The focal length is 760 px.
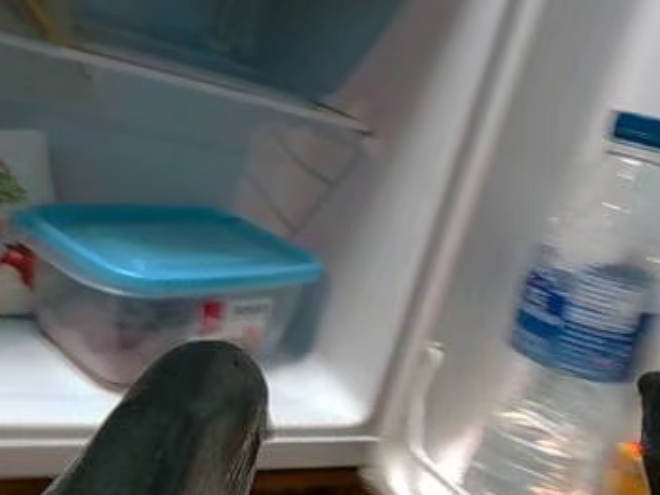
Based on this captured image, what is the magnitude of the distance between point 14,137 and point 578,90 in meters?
0.358

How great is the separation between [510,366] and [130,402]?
306 millimetres

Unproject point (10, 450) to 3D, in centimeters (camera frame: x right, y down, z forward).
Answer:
(-17.2, 11.1, 41.7)

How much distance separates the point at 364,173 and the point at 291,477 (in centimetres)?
22.1

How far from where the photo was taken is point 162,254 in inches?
19.57

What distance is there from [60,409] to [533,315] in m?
0.275

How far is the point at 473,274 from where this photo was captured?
0.381m

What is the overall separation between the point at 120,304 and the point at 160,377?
0.379 m

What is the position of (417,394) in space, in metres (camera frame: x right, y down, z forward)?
(0.047, 0.079, 0.399)

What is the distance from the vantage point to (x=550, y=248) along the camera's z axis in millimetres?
346

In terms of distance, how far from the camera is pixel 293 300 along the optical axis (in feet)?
1.804

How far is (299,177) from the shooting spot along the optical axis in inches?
24.54

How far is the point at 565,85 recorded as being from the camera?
1.223 feet

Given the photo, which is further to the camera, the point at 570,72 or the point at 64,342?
the point at 64,342

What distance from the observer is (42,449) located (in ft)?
1.389

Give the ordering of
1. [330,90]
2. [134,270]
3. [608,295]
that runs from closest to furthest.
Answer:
1. [608,295]
2. [134,270]
3. [330,90]

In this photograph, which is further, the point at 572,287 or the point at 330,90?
the point at 330,90

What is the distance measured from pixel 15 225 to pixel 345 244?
22.1cm

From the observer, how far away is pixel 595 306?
0.323m

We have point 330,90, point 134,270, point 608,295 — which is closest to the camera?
point 608,295

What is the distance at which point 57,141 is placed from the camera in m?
0.541

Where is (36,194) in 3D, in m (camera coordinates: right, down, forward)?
(-0.193, -0.034, 0.525)

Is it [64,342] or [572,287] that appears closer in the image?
[572,287]
